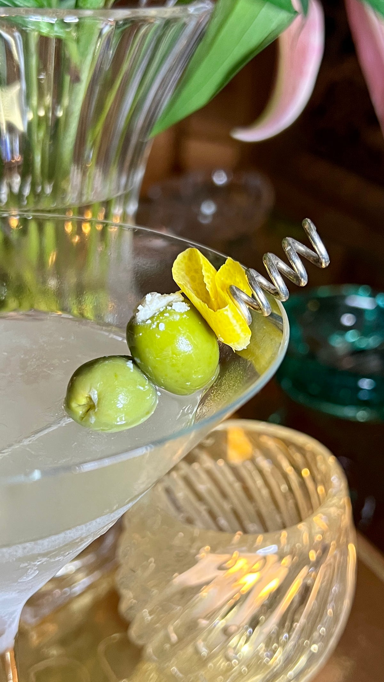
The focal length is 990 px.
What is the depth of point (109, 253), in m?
0.28
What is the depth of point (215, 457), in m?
0.31
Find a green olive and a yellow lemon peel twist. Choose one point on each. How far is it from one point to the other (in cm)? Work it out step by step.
Green olive: pixel (173, 344), depth ~ 23.2 cm
Yellow lemon peel twist: pixel (214, 294), depth ~ 23.7 cm
Gap across the image ~ 1.5 cm
Depth gap = 23.7 - 23.2 = 0.5 cm
Distance = sqrt(gap across the image**2 + depth gap**2) = sqrt(1.5**2 + 0.5**2) = 1.6 cm
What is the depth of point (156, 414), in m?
0.24
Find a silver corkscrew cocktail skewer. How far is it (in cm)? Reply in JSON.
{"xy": [276, 272], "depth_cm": 23.4}
